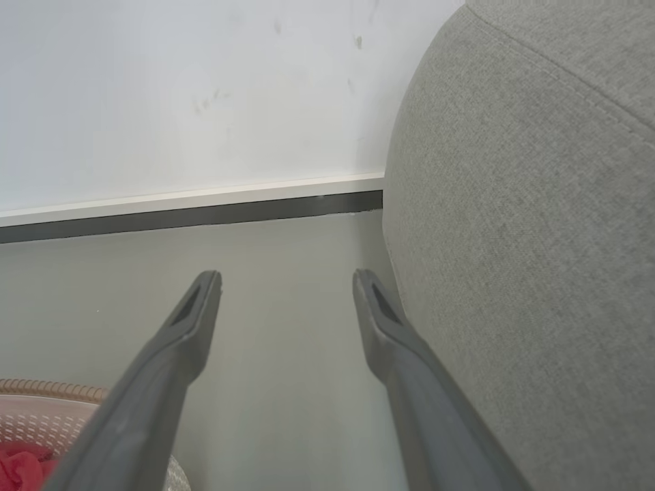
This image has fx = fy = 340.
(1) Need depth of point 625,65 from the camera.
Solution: 13.6 cm
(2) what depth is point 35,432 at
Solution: 26.1 cm
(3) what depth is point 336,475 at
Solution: 30.5 cm
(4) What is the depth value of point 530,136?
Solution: 15.8 cm
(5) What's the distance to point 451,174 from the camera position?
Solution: 20.7 cm
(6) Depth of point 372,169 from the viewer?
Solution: 50.3 cm
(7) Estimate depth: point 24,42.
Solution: 35.7 cm
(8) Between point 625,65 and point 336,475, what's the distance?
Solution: 35.3 cm
